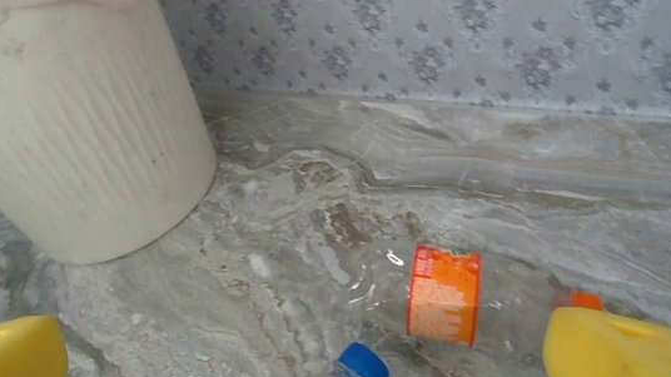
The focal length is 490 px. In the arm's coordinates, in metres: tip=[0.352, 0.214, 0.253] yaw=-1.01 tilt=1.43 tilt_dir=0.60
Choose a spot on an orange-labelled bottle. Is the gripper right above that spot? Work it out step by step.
Orange-labelled bottle: at (443, 293)
Going straight down, the gripper lands: below the picture
Offset right in the picture ≈ 0.042 m
Offset up in the picture ≈ 0.142 m
Picture right, in the arm's axes = (cos(yaw), sin(yaw)) = (cos(-1.01), sin(-1.01)) = (0.532, -0.847)
Picture up, in the arm's axes = (-sin(yaw), cos(yaw)) = (0.847, 0.532)
Move = offset right · picture right + offset up · picture up = 0.042 · (0.532, -0.847) + 0.142 · (0.847, 0.532) = (0.143, 0.040) m
Goal = tip + move = (0.352, 0.214) + (0.143, 0.040) = (0.495, 0.254) m
Length of the move = √(0.143² + 0.040²) = 0.148 m
Lined up (within 0.02 m)? 0.148 ≥ 0.02, so no
